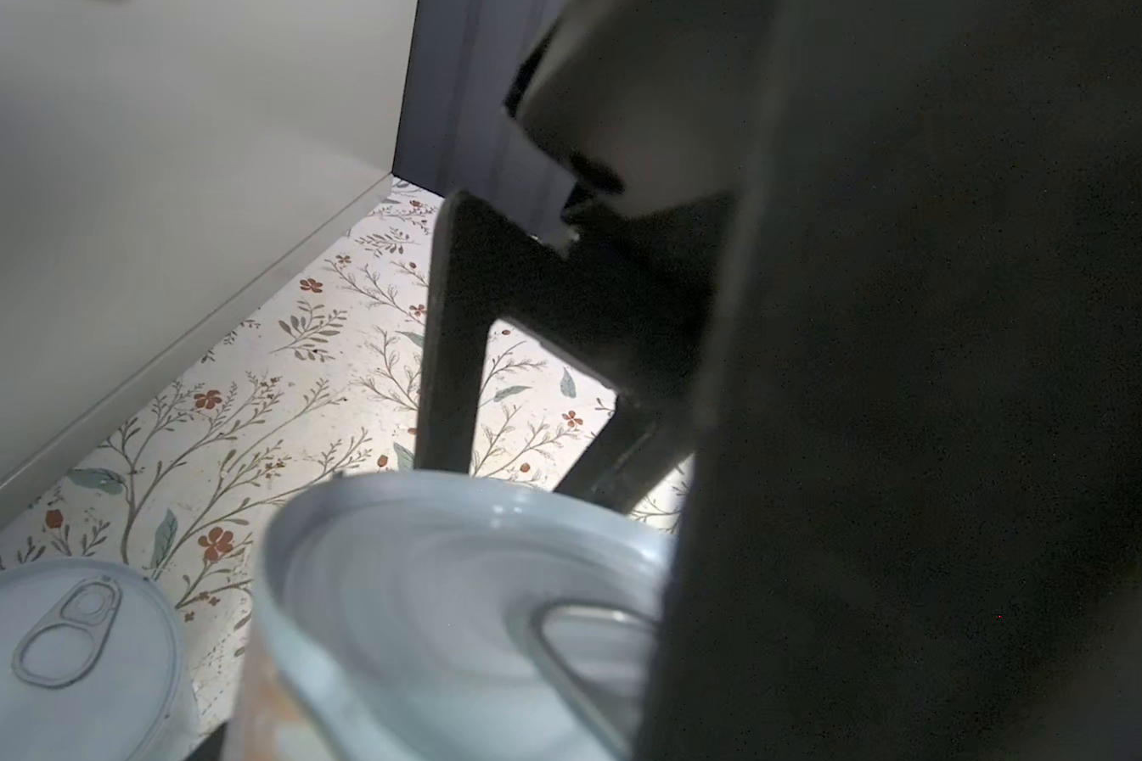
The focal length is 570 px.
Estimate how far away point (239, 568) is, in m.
0.262
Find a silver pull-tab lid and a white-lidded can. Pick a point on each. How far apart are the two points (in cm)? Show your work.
Silver pull-tab lid: at (56, 654), depth ≈ 16.8 cm
White-lidded can: at (22, 721), depth ≈ 15.5 cm
Offset across the image ≈ 1.2 cm
Depth offset = 16.8 - 15.5 = 1.3 cm
Distance = √(offset across the image² + depth offset²) = √(1.2² + 1.3²) = 1.8 cm
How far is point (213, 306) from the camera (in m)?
0.342
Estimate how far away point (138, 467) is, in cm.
28.2
